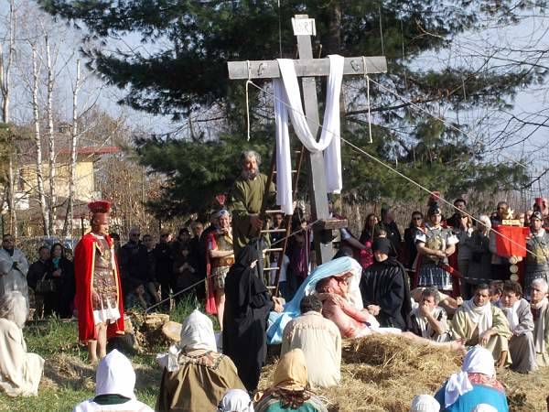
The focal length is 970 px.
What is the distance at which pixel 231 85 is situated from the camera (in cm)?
1555

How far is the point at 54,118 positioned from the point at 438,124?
22.8 meters

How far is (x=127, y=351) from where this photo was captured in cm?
1118

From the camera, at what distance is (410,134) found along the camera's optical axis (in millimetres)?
16203

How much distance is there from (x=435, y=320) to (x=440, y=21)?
676 cm

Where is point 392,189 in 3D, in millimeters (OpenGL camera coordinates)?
(1834, 262, -15070)

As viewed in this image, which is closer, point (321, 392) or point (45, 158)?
point (321, 392)

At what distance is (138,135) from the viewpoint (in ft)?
54.6

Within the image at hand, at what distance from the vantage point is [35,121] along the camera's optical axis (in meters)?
28.4

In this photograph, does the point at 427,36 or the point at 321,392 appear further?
the point at 427,36

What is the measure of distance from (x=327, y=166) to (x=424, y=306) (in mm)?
1914

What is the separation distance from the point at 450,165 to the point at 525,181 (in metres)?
1.70

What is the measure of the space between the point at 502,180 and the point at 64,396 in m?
8.27

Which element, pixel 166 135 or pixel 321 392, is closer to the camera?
pixel 321 392

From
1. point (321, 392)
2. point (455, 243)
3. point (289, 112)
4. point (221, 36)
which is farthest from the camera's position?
point (221, 36)

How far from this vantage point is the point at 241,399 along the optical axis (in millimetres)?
5598

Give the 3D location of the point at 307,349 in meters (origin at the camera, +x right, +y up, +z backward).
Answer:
(0.30, -1.27, -8.64)

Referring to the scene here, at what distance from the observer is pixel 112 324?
1034 cm

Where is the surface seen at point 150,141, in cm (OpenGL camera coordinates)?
(-202, 105, -1587)

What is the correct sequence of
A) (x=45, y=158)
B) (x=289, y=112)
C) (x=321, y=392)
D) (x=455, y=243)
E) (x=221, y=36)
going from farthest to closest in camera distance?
(x=45, y=158)
(x=221, y=36)
(x=455, y=243)
(x=289, y=112)
(x=321, y=392)

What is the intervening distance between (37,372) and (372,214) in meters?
5.75

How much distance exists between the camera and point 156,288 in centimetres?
1433

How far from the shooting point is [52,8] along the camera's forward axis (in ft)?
53.0
